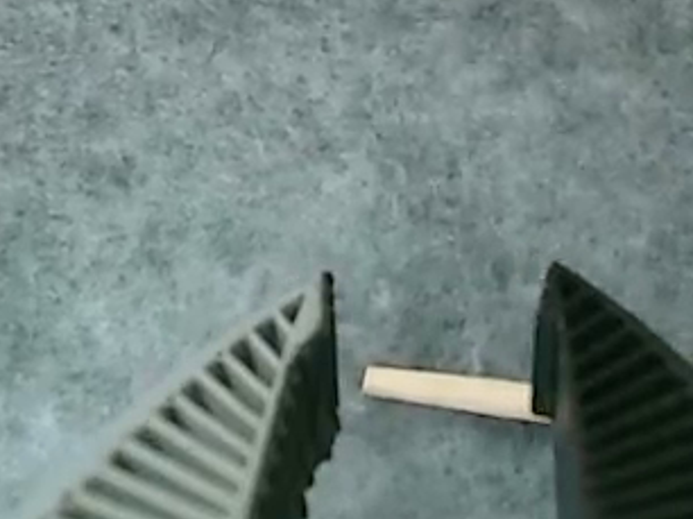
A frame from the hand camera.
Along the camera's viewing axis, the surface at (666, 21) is 18.3 cm out.
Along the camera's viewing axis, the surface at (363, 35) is 18.8 cm out.
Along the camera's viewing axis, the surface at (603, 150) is 18.0 cm out.
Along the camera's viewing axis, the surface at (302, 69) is 18.8 cm out.
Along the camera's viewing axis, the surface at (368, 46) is 18.8 cm out.
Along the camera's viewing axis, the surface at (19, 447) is 17.9 cm out.
